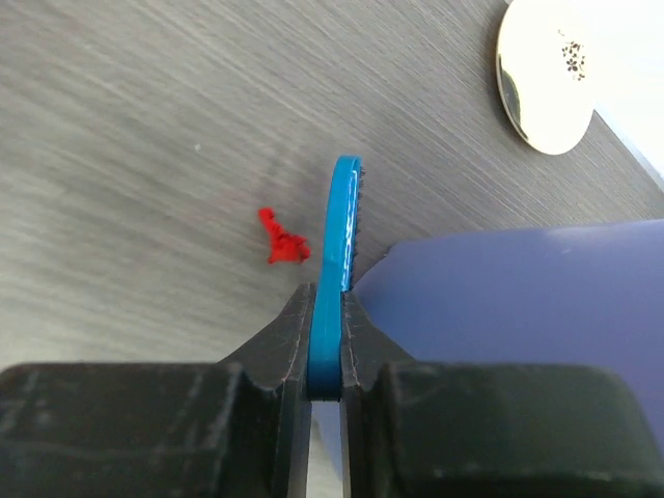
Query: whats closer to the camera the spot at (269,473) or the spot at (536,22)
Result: spot at (269,473)
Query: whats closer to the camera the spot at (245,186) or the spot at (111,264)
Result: spot at (111,264)
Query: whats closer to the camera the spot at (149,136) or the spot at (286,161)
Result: spot at (149,136)
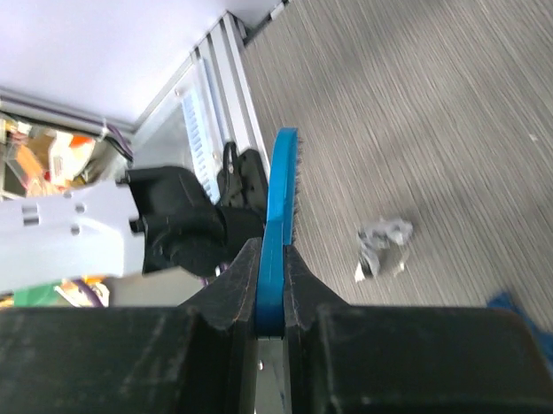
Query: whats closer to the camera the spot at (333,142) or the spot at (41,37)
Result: spot at (333,142)
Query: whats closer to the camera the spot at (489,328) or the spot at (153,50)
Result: spot at (489,328)
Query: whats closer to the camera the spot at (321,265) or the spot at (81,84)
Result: spot at (321,265)
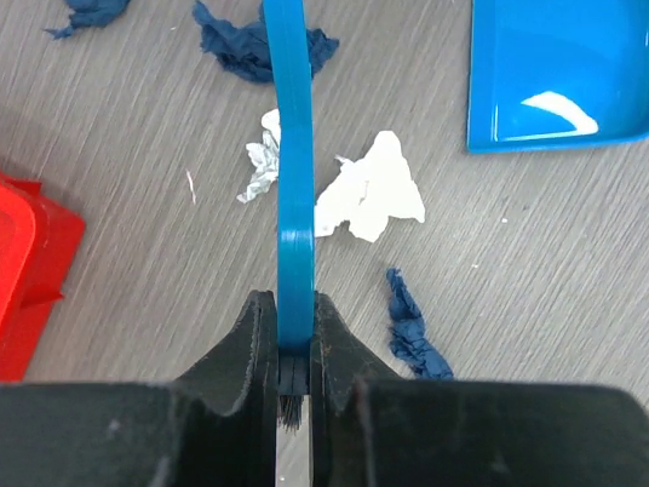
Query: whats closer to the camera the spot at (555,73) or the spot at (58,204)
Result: spot at (555,73)
